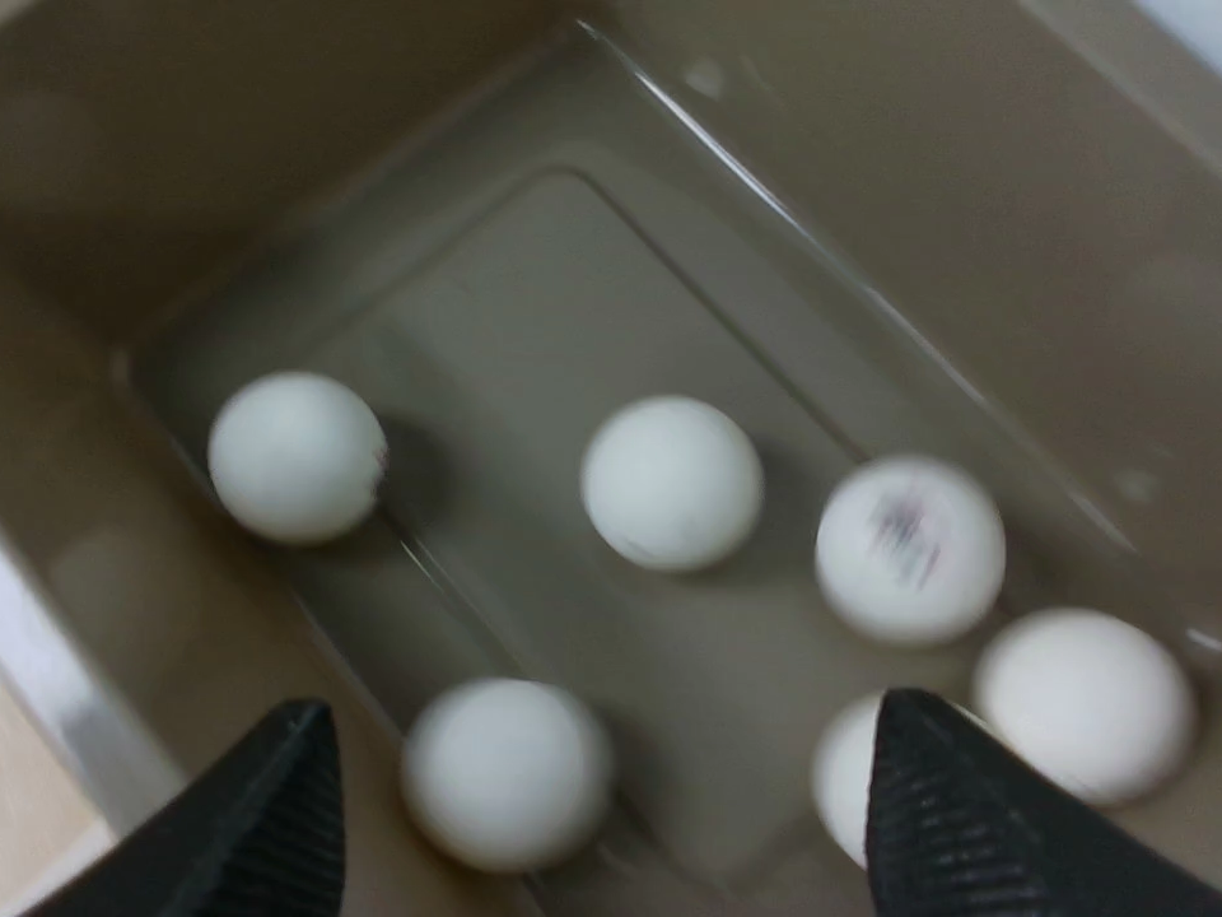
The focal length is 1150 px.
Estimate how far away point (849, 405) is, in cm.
28.4
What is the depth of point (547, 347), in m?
0.293
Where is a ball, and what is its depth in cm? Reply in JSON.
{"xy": [671, 460], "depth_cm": 24.7}
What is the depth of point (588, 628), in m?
0.272
